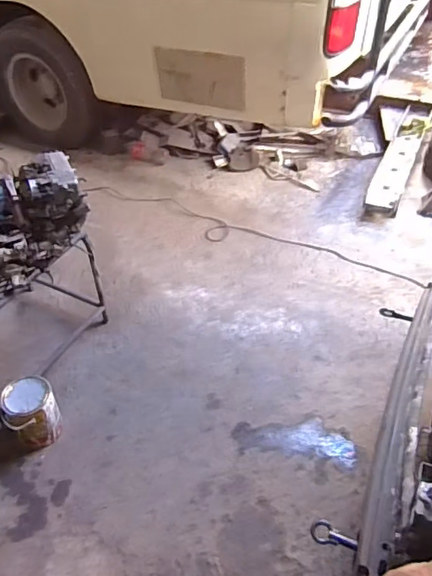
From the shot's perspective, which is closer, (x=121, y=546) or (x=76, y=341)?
(x=121, y=546)

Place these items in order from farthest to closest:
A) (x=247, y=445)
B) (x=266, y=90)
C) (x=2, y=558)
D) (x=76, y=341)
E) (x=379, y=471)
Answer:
(x=266, y=90)
(x=76, y=341)
(x=247, y=445)
(x=2, y=558)
(x=379, y=471)

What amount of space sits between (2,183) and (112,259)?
0.782 metres

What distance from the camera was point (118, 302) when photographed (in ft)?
7.485

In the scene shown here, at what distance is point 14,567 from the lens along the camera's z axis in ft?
4.495

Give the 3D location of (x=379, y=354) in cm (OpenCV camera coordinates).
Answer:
(66.3, 27.4, 204.7)

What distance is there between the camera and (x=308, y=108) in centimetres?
241.6

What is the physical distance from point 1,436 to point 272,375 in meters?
1.003

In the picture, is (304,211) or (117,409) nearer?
(117,409)

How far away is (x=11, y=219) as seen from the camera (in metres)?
1.633

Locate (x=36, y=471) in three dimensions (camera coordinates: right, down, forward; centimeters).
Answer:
(-61.9, 63.4, 163.7)

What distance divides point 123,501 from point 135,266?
3.927 feet

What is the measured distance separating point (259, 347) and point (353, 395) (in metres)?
0.448

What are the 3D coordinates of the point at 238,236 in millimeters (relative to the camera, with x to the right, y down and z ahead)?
(111, -262, 2595)

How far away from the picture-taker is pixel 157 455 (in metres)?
1.615

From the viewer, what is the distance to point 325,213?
9.088 feet

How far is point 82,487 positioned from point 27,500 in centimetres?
18.8

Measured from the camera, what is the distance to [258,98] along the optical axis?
97.01 inches

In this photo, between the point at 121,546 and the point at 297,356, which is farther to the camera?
the point at 297,356

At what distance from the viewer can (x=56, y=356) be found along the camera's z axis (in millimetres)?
1921

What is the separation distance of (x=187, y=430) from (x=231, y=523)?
34.4cm

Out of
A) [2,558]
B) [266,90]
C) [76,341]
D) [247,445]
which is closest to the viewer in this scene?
[2,558]

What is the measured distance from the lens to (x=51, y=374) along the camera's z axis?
1.877m
